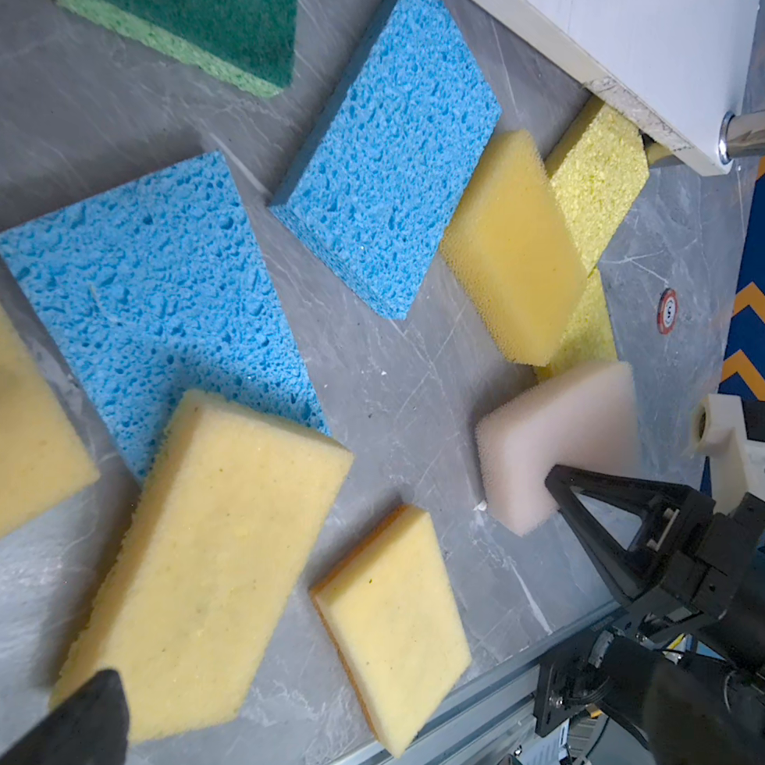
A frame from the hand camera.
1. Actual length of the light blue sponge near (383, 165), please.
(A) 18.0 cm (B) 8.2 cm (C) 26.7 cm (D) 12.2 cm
(D)
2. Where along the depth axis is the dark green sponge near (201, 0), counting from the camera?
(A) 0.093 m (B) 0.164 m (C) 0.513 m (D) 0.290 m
(B)
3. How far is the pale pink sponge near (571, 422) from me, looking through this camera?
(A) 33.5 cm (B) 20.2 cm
(A)
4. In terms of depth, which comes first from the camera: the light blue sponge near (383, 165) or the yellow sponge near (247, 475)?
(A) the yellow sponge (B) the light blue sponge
(A)
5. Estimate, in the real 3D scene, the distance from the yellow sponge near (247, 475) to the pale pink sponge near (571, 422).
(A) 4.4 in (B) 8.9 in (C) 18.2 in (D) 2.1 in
(B)
